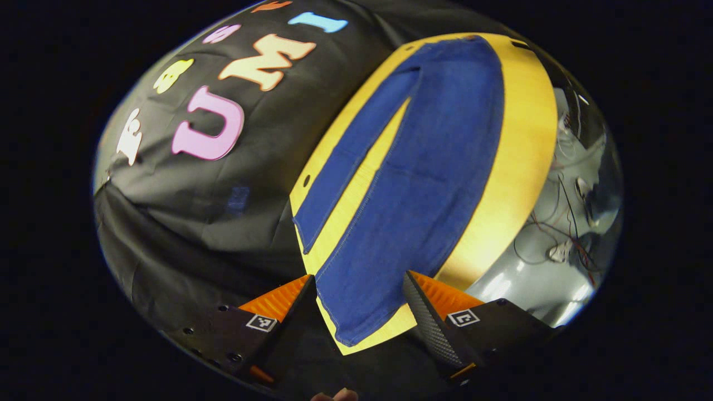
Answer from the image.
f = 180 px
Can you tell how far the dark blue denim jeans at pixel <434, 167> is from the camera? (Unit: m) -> 0.248m
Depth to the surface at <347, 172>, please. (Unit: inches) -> 18.6in
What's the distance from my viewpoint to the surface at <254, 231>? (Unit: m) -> 0.813m
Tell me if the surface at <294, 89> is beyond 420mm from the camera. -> yes
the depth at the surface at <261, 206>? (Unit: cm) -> 78.6cm
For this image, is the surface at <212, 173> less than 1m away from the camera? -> yes
